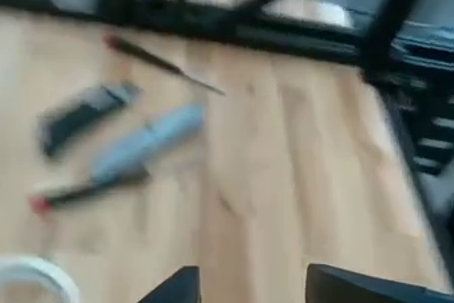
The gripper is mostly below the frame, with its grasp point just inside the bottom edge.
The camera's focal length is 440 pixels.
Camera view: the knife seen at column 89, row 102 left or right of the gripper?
Left
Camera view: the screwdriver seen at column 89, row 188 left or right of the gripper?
Left
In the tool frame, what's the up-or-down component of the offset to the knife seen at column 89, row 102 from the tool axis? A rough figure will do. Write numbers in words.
One centimetre up
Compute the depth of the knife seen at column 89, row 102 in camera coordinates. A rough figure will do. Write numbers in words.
Forty-five centimetres
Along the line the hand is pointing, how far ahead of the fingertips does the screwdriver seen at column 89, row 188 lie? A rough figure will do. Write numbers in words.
Twenty-nine centimetres
